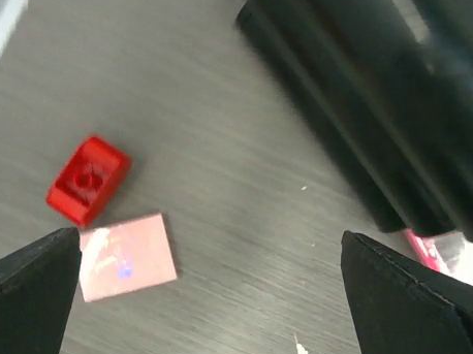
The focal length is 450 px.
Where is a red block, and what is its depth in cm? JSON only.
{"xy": [84, 187], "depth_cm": 31.9}
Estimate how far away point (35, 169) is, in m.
0.356
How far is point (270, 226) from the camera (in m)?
0.353
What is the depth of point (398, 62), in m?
0.185
